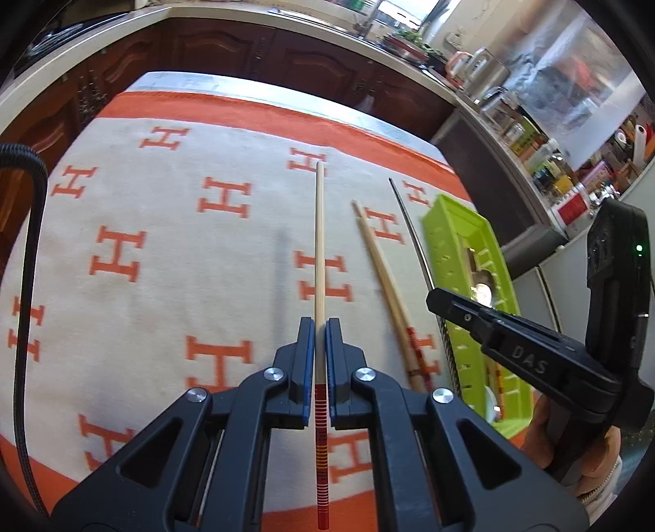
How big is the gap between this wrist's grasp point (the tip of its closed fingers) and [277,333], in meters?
0.058

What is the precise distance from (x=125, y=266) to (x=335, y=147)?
0.295 meters

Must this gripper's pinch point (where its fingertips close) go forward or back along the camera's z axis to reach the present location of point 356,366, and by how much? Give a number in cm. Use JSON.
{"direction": "back", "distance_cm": 4.6}

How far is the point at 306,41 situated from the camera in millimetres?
572

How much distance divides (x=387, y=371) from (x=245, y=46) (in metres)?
0.873

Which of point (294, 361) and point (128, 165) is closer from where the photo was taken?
point (294, 361)

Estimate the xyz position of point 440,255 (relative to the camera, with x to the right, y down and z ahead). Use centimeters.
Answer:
(14.0, -0.1, 27.1)

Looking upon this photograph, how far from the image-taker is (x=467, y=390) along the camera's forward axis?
18.1cm

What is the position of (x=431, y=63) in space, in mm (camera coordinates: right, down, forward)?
(587, -1028, 948)

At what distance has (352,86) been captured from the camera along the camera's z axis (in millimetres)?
738

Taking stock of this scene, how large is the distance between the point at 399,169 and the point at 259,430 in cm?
39.8

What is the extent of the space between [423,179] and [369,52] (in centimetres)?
58.6

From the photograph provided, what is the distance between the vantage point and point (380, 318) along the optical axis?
215mm

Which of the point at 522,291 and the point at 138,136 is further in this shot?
the point at 522,291

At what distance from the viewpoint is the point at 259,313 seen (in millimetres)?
177

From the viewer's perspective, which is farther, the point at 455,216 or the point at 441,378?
the point at 455,216

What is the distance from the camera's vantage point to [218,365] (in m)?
0.146

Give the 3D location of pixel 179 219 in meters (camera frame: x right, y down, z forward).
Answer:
(-0.118, -0.032, 0.186)

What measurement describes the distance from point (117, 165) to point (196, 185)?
0.328ft

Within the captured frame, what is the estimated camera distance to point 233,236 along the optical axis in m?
0.200

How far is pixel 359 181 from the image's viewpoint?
307mm

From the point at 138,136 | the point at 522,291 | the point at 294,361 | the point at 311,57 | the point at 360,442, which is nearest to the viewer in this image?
the point at 294,361

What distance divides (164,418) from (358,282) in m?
0.195

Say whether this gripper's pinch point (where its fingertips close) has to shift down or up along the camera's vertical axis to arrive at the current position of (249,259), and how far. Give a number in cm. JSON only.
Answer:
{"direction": "up", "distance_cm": 3.2}

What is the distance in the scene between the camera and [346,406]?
68 millimetres

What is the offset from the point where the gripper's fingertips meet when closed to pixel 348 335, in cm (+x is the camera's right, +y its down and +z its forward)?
(2.3, 2.9, 6.5)

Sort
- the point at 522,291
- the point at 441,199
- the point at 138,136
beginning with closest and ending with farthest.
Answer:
1. the point at 138,136
2. the point at 441,199
3. the point at 522,291
